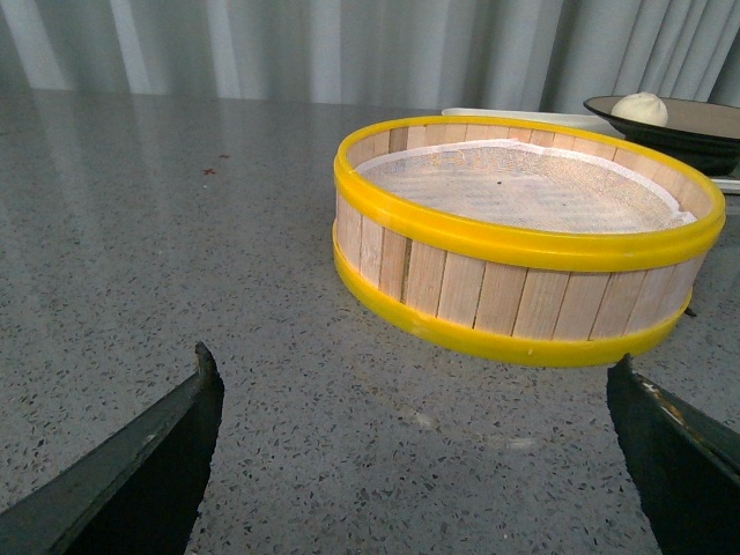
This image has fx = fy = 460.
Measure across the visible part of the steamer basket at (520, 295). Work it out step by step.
Real size ≈ 18.0 cm
Edges: (337, 214), (698, 268)
Size in the image = √((698 − 337)² + (268 − 214)²) = 365 px
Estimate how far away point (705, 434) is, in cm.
7.6
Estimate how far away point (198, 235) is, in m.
0.315
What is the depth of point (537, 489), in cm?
16.0
